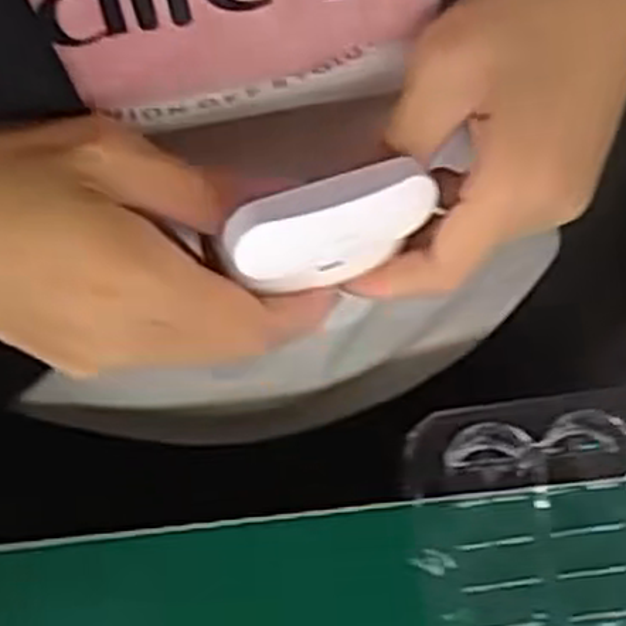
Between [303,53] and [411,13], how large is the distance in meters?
0.04

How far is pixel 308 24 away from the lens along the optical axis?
0.31m

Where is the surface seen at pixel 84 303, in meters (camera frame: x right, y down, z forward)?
(-0.064, -0.002, 0.298)

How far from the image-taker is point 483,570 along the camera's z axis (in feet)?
1.11

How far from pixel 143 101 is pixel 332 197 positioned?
0.07m

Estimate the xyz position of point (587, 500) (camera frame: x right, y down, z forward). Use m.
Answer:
(0.092, 0.063, 0.337)

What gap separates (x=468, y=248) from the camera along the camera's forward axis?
31.6 centimetres

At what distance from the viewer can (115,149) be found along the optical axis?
30.1cm

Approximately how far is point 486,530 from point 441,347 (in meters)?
0.14

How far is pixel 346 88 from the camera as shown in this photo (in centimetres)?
33.9

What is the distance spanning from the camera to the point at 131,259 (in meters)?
0.30

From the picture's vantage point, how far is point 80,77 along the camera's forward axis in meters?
0.30

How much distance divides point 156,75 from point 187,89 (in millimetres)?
12

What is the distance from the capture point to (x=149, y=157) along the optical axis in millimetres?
304

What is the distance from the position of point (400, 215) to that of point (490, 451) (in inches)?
3.51

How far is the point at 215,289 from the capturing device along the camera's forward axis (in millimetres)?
306

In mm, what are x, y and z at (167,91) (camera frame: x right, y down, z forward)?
(-43, -66, 320)

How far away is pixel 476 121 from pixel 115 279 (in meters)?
0.12
